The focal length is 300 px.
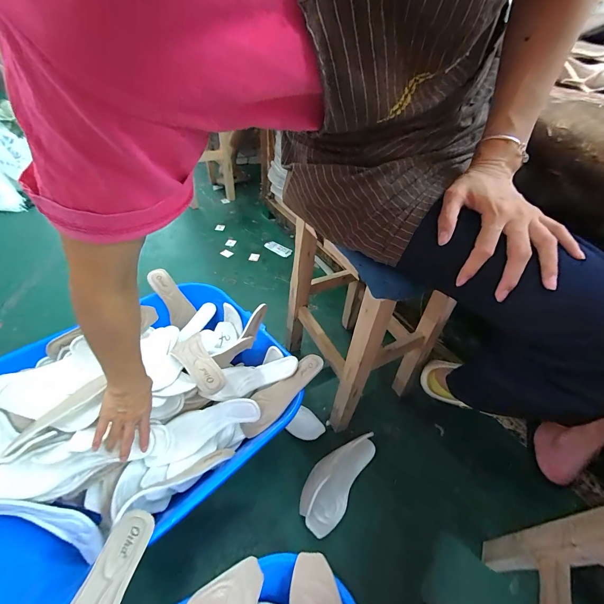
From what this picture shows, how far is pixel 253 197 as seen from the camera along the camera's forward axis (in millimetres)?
1572

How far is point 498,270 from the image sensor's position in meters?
0.31

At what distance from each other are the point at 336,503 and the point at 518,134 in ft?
2.32

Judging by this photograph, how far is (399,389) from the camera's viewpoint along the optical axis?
2.712 ft

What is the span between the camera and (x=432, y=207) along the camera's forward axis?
13.39 inches

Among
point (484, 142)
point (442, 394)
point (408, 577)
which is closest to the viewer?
point (484, 142)

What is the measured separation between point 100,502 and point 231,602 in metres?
0.32

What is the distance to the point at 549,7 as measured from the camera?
27.6 cm

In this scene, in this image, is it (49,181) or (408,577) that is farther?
(408,577)

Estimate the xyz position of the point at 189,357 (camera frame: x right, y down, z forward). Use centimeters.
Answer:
(-23.7, 11.8, 62.3)

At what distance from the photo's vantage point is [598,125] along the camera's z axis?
1.387 ft

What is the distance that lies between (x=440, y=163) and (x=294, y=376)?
490mm

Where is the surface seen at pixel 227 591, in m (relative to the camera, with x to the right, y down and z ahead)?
(-0.100, 0.390, 0.398)

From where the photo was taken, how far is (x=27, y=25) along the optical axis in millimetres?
128

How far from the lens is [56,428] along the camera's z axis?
1.730 feet

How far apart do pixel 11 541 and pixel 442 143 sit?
2.813 ft

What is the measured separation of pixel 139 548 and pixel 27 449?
26.7cm

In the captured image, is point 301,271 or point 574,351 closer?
point 574,351

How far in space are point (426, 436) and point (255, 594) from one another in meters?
0.54

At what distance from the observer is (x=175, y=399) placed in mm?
605

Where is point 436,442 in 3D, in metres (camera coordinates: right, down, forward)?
(0.345, 0.361, 0.759)

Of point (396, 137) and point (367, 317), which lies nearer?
point (396, 137)

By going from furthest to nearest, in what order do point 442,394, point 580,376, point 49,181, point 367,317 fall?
point 442,394, point 367,317, point 580,376, point 49,181
